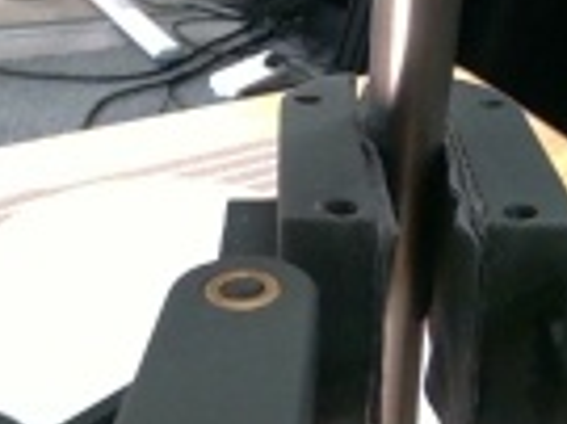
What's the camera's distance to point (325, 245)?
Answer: 8.2 cm
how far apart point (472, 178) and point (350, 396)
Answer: 2.4 cm
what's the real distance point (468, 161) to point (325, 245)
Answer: 2.0 cm
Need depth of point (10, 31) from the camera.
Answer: 198.1 cm
